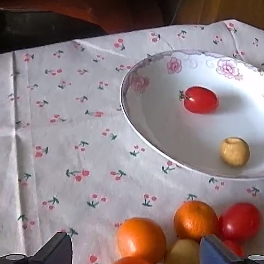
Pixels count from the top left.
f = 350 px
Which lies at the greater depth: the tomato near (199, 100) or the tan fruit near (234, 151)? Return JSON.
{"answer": "tomato"}
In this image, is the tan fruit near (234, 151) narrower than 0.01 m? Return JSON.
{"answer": false}
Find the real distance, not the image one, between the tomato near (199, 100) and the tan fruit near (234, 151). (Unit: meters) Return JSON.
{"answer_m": 0.070}
